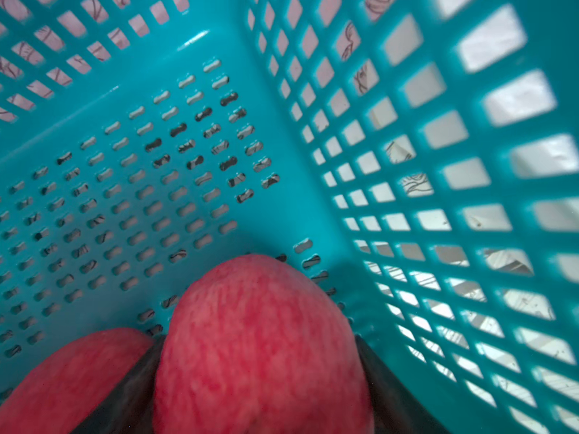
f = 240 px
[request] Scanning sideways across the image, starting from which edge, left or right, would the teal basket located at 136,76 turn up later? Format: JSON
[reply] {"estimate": "right"}
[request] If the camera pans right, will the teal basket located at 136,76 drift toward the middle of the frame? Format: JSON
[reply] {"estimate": "no"}
